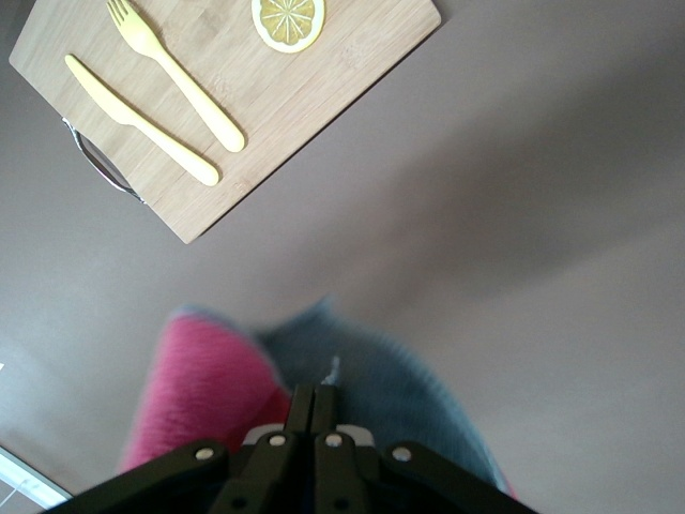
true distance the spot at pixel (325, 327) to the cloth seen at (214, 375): 0.077 meters.
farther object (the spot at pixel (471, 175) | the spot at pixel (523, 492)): The spot at pixel (523, 492).
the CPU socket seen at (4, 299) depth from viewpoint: Not visible.
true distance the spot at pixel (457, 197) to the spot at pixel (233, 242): 0.240 meters.
